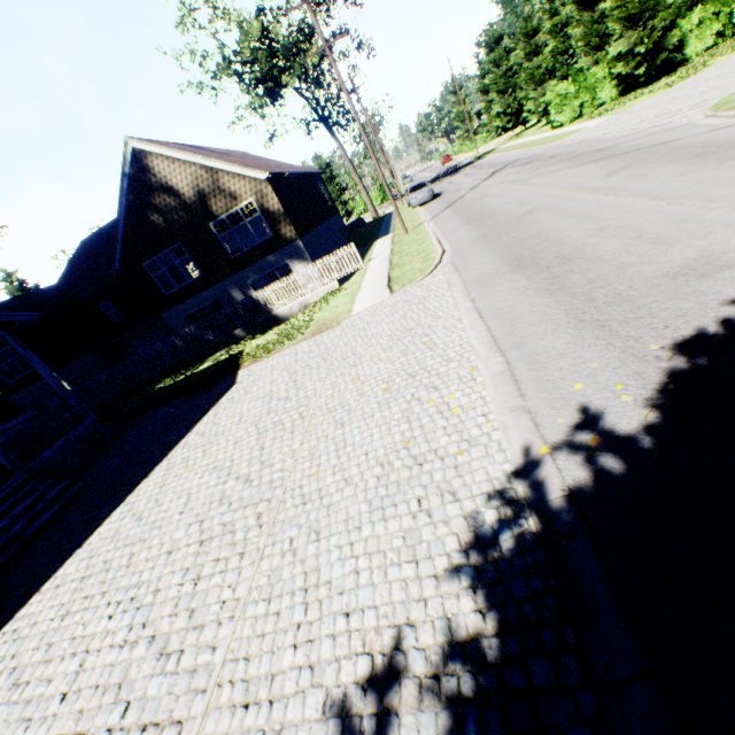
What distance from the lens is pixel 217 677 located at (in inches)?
134

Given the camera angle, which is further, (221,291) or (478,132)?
(478,132)

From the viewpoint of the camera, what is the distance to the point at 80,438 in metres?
11.6

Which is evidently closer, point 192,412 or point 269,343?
point 192,412

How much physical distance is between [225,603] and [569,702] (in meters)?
3.46

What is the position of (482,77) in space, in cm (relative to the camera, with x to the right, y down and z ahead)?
(1909, -4796, 6078)

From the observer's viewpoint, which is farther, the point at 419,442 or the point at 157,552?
the point at 157,552

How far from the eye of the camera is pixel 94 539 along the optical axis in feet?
22.9

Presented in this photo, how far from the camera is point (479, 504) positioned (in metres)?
3.61

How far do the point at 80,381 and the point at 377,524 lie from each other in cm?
3093

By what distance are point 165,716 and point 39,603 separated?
14.5 ft

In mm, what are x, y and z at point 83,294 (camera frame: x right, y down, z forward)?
(-21717, -5572, 28078)

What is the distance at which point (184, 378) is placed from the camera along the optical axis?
50.4 feet

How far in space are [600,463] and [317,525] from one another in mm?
3110

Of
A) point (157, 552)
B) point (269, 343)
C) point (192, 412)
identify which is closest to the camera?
point (157, 552)

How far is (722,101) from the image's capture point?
479 inches

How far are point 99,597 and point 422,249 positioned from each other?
1380 centimetres

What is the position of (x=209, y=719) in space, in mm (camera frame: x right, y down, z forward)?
(-1339, 2986, 3117)

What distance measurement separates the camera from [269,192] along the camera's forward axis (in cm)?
1898

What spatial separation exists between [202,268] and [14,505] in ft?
48.8

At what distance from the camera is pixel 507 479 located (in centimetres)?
372

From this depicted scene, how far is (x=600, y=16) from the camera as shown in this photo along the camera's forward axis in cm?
3038

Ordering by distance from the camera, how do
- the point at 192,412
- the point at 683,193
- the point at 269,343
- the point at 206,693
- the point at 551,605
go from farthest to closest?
the point at 269,343, the point at 192,412, the point at 683,193, the point at 206,693, the point at 551,605
